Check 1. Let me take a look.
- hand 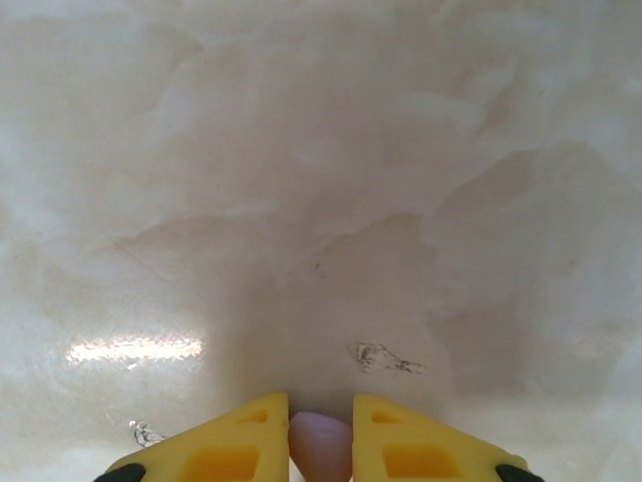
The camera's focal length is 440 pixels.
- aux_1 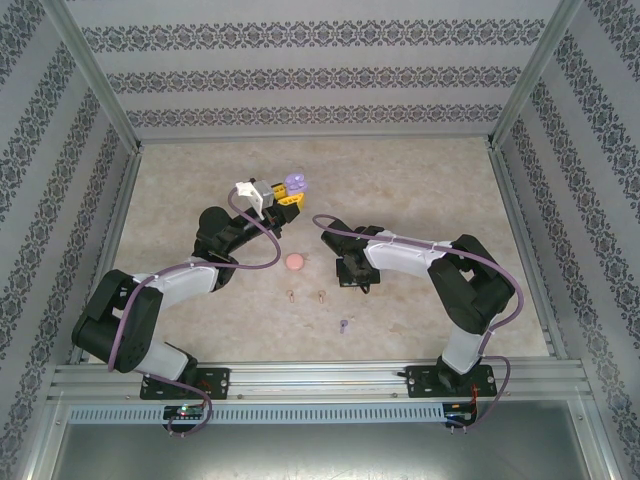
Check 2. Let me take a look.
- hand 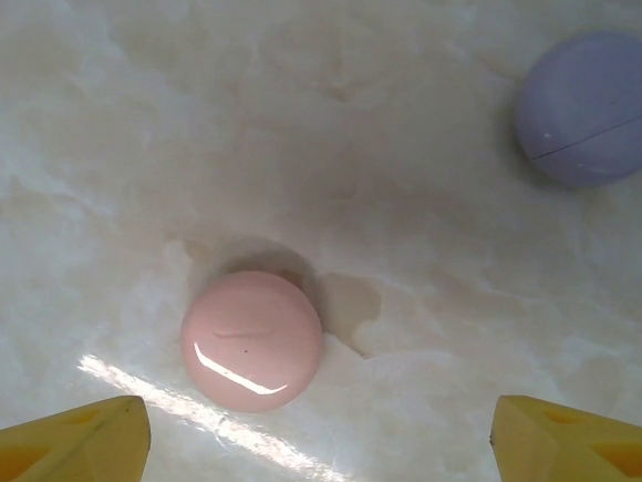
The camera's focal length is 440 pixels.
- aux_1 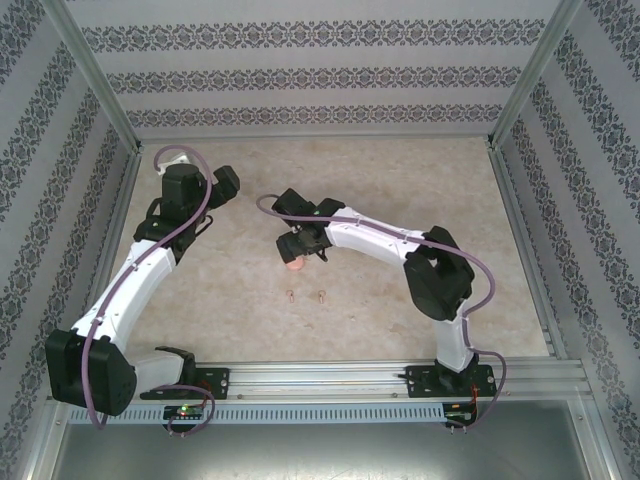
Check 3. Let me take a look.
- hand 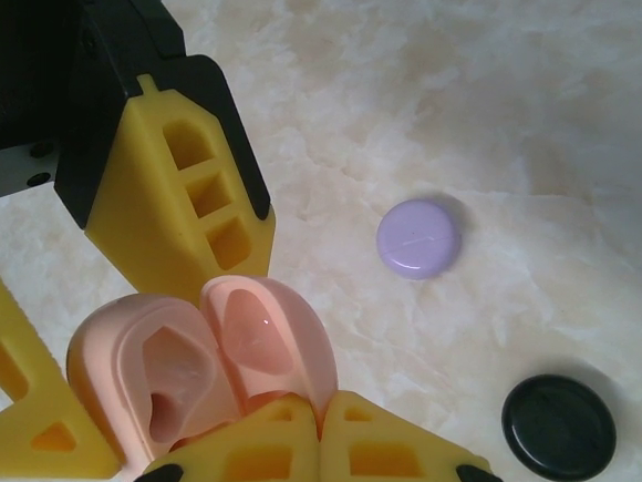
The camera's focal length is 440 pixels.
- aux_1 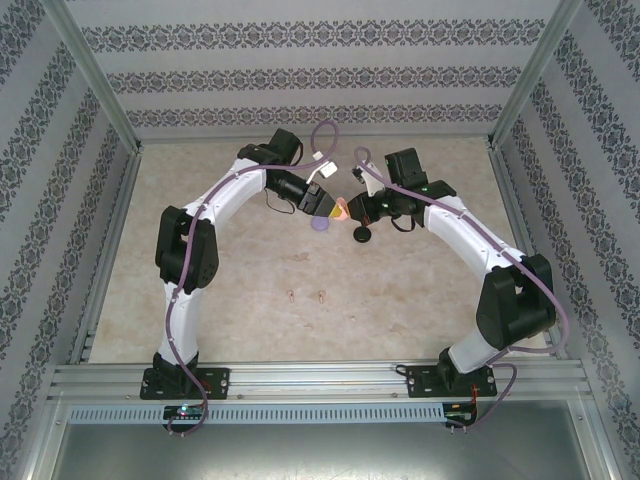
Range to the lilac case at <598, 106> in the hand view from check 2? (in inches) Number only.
5.4

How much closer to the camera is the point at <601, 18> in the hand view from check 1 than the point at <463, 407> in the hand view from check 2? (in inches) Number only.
3.5

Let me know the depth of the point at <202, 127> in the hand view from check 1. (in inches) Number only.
3.0

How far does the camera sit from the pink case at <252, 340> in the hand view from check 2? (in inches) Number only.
5.8

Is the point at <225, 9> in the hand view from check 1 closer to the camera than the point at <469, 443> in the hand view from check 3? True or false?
True

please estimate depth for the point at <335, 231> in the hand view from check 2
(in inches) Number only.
6.3

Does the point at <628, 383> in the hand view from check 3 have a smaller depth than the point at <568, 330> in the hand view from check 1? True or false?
False

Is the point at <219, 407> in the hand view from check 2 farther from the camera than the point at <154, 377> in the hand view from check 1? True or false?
True

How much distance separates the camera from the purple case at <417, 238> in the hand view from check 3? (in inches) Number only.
10.1

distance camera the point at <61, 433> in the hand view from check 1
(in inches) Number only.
3.6

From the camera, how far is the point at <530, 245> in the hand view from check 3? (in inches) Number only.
9.8

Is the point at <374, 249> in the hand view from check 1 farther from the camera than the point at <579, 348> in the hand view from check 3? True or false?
False

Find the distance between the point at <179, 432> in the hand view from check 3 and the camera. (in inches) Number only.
3.0

